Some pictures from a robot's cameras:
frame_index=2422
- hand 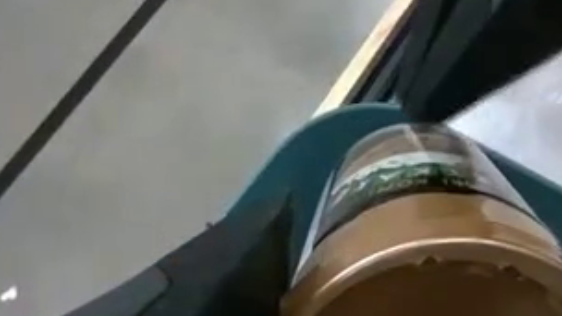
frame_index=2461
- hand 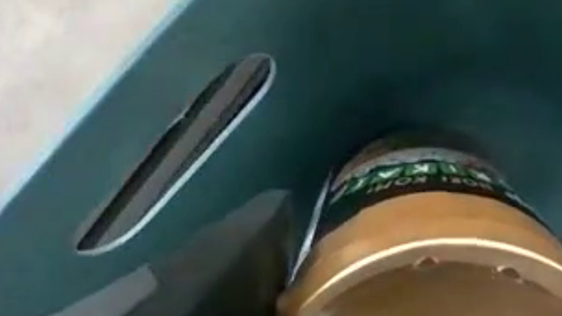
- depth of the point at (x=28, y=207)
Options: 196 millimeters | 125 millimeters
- 125 millimeters
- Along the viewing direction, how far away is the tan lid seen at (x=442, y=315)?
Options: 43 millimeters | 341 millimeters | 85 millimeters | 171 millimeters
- 85 millimeters
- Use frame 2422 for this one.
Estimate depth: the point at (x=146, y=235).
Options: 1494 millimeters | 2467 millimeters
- 1494 millimeters
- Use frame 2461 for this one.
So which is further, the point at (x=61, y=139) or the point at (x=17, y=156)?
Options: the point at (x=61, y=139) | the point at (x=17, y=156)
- the point at (x=17, y=156)
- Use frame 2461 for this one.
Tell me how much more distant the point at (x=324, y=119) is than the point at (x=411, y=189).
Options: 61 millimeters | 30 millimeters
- 61 millimeters
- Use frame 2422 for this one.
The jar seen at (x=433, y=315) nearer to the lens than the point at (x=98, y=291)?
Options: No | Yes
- Yes
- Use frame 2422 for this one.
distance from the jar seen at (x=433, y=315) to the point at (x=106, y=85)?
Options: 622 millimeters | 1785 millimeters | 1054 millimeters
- 1785 millimeters
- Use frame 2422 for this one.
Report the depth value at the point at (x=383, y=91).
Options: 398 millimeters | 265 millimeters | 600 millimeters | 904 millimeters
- 398 millimeters
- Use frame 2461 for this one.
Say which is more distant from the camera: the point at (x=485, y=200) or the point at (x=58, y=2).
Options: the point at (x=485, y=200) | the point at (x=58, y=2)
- the point at (x=58, y=2)
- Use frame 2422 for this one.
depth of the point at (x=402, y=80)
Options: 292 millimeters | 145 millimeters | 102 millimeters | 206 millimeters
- 145 millimeters
